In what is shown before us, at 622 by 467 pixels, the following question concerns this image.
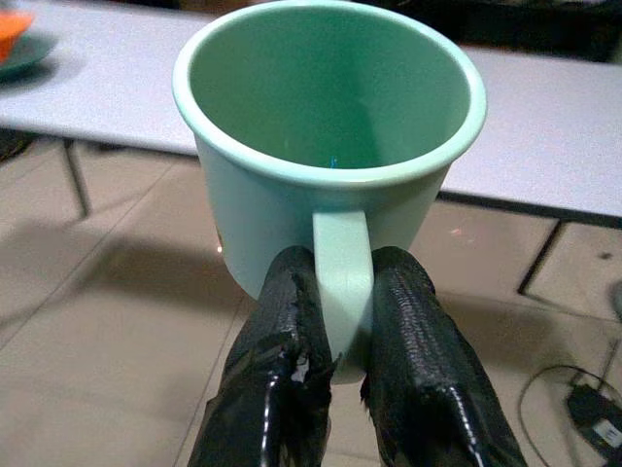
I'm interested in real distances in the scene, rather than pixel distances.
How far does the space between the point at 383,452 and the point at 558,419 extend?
1.080 meters

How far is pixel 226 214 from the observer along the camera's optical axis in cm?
10.8

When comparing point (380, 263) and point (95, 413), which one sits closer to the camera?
point (380, 263)

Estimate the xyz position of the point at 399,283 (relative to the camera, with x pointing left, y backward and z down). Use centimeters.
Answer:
(-1.6, -7.2, 1.0)

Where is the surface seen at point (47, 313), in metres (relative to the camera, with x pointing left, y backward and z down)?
(0.672, -0.995, 0.214)

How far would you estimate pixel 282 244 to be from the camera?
0.337ft

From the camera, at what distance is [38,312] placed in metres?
0.997

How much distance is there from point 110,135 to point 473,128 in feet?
1.400

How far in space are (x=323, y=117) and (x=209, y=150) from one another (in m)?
0.071

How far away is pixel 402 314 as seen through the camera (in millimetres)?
65

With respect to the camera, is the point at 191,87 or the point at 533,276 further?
the point at 533,276

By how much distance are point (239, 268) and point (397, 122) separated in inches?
2.83

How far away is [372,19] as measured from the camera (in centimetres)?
11.6

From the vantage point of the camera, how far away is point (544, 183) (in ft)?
1.372

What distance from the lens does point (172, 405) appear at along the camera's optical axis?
85.2 cm

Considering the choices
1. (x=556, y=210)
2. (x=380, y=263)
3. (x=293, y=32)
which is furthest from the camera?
(x=556, y=210)

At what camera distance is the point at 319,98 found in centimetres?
14.1

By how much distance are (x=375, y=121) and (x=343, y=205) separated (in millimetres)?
69

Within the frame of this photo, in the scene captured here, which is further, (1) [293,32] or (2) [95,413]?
(2) [95,413]

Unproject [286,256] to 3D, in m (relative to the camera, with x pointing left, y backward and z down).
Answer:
(0.006, -0.087, 0.006)

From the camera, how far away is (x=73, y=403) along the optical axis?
84.6 centimetres

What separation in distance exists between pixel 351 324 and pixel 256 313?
18 millimetres

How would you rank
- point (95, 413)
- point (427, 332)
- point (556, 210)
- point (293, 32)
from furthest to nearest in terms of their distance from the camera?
point (95, 413), point (556, 210), point (293, 32), point (427, 332)
